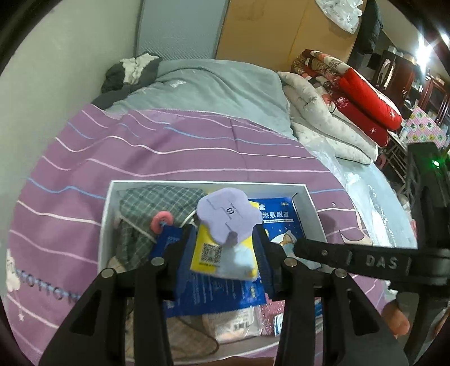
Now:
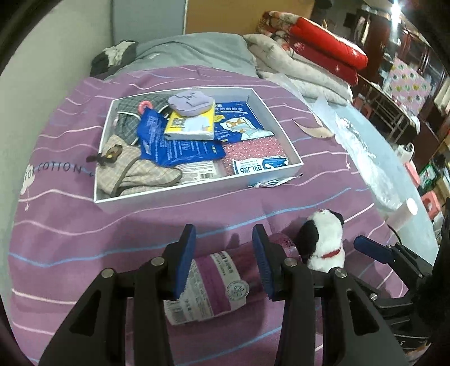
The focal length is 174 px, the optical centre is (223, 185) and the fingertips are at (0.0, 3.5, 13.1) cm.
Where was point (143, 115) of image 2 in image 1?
[159, 237]
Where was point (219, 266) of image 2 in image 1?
out of view
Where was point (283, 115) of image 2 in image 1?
[331, 223]
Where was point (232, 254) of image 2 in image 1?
out of view
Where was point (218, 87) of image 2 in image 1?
[265, 184]
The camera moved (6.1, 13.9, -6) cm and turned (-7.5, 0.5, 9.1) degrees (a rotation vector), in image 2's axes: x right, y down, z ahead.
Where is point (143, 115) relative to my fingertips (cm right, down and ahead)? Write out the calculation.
Same point in image 1: (159, 237)
Lens distortion: too large to triangulate
Depth ≈ 21.5 cm
Right of the camera ≈ -11.5 cm
Down from the camera ≈ -10.0 cm
From the fingertips = (right, down, depth) − fingertips = (-11.5, -10.0, 21.5) − (0.0, 3.5, 13.1) = (-11.5, -13.5, 8.4) cm
Between the fingers? no
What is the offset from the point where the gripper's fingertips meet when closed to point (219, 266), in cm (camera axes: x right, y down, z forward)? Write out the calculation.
Same point in image 1: out of view, so can't triangulate
Depth ≈ 12.0 cm
Right of the camera ≈ -0.3 cm
Down from the camera ≈ 6.0 cm
From the fingertips = (right, down, depth) − fingertips = (-0.3, 6.0, 12.0) − (0.0, 3.5, 13.1) = (-0.3, 2.5, -1.1) cm
Between the fingers? no
